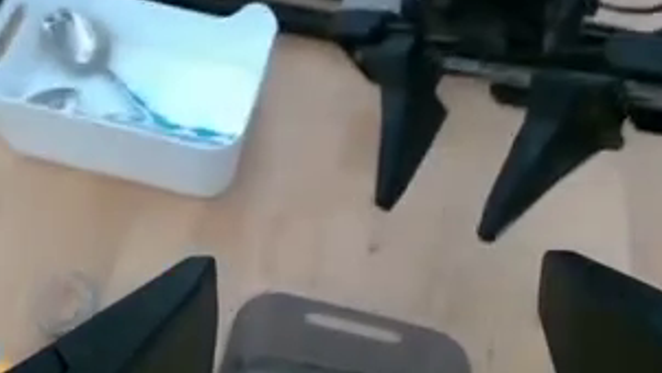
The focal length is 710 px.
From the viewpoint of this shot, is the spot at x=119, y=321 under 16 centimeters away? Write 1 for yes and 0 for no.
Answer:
1
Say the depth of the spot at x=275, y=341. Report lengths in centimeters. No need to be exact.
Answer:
Roughly 46 centimeters.
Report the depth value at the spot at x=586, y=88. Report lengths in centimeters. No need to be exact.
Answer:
Roughly 30 centimeters.
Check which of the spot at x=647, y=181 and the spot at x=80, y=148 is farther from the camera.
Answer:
The spot at x=647, y=181.
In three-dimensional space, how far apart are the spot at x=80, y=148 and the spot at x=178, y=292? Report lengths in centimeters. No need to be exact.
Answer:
Roughly 44 centimeters.
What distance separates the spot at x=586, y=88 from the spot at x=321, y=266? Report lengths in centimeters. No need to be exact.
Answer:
Roughly 27 centimeters.
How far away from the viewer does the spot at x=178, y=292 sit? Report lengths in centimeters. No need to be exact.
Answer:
Roughly 9 centimeters.
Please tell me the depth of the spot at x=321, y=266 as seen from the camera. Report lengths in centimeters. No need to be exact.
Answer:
Roughly 52 centimeters.
